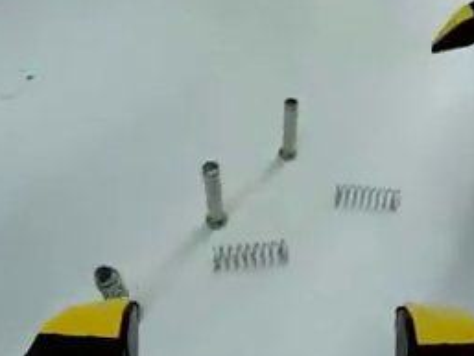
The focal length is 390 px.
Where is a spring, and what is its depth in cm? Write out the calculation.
Pixel: (249, 255)
Edges: (215, 258), (289, 251)
Size in the image = sqrt((289 - 215)**2 + (258 - 251)**2) = 74 px
Physical size ~ 5.3 cm
Depth = focal length * physical size / size in the image = 390 * 5.3 / 74 = 27.9 cm
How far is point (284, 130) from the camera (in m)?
0.329
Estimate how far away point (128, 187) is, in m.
0.313
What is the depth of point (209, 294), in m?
0.242
